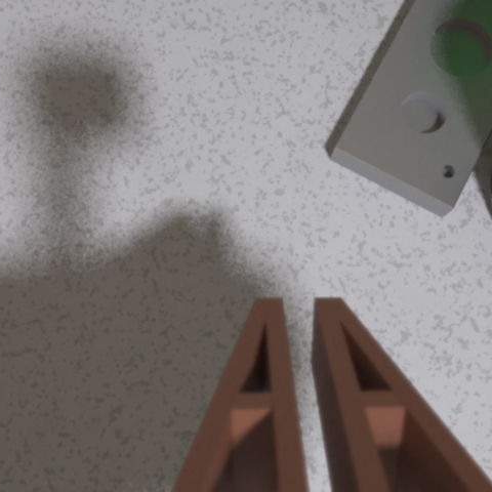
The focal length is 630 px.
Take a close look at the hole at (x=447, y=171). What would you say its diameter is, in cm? 0.5 cm
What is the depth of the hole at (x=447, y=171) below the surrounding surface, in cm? 0.7 cm
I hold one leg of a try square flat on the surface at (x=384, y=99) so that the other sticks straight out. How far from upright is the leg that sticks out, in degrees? 0°
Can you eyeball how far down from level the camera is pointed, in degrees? 79°
